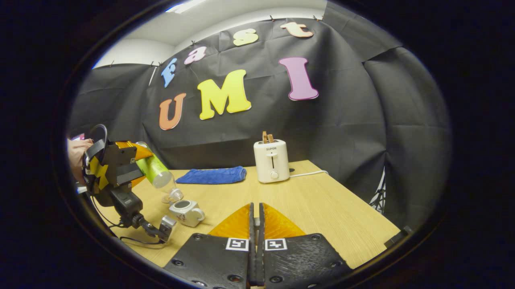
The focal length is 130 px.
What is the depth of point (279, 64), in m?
0.585
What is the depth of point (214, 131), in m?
0.746
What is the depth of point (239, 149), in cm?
72.9
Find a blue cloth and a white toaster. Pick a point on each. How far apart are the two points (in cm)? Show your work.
Blue cloth: at (220, 176), depth: about 57.4 cm
White toaster: at (270, 153), depth: about 45.4 cm
Offset across the image: about 25.7 cm
Depth offset = 57.4 - 45.4 = 12.0 cm
Distance = sqrt(offset across the image^2 + depth offset^2) = sqrt(25.7^2 + 12.0^2) = 28.4 cm
